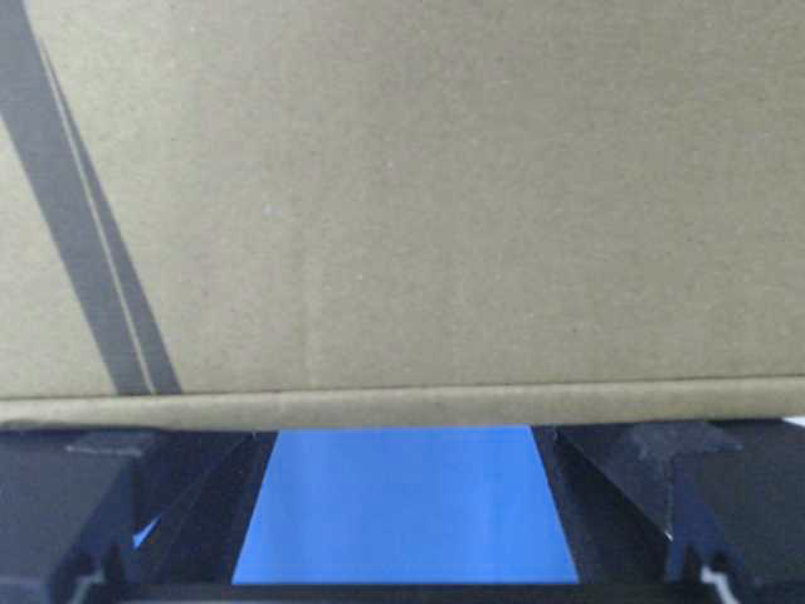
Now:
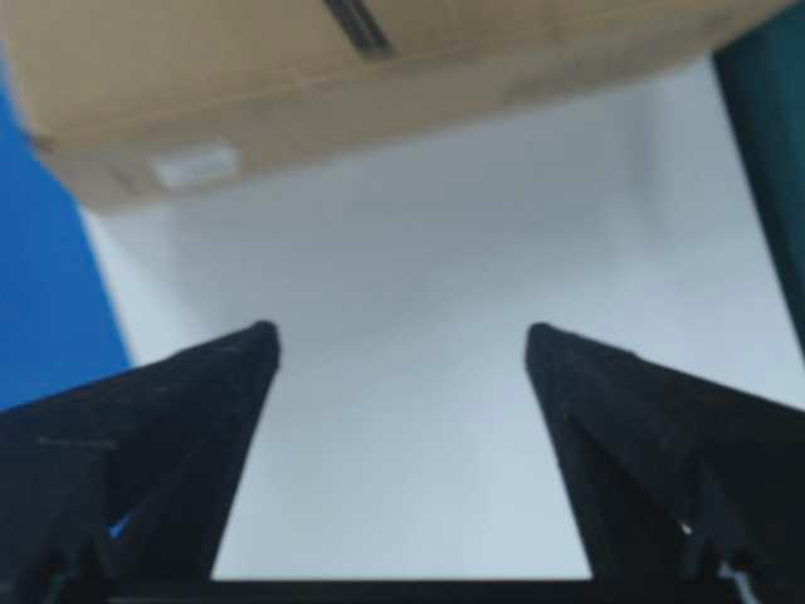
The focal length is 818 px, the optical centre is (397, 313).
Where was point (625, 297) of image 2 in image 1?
out of view
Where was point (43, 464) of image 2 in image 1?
on the gripper
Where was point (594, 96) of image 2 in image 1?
out of view
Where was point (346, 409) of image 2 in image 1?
out of view
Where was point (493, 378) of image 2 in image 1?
out of view
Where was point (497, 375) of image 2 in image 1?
out of view
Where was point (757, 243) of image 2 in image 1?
out of view
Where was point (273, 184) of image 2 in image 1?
out of view
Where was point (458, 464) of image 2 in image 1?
out of view
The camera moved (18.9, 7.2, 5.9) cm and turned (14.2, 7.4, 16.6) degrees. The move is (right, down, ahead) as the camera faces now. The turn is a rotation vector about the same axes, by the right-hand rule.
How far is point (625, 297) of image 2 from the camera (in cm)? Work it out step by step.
Match in image 1: out of view, so can't triangulate
Depth by eye ≈ 35.3 cm
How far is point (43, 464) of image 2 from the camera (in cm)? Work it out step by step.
Match in image 1: it moves with the camera, so can't triangulate
Depth by eye ≈ 8.5 cm
